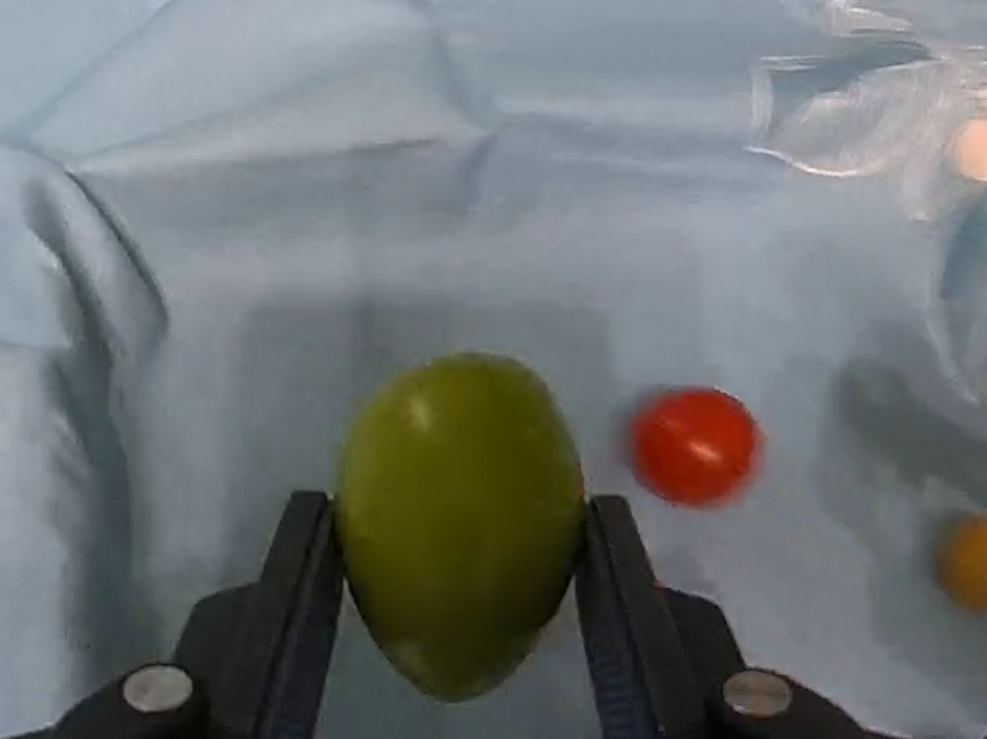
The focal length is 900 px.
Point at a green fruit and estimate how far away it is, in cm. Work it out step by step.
Pixel: (462, 472)
Opposite edges: (339, 527), (580, 527)
Apparent size = 580 - 339 = 241 px
True size ~ 3.0 cm
Distance from the camera = focal length * true size / apparent size = 900 * 3.0 / 241 = 11.2 cm
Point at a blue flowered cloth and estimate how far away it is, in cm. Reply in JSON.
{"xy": [250, 2], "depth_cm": 24.9}
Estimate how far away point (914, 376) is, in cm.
24.1
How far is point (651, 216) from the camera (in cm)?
25.1
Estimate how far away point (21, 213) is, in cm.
18.8
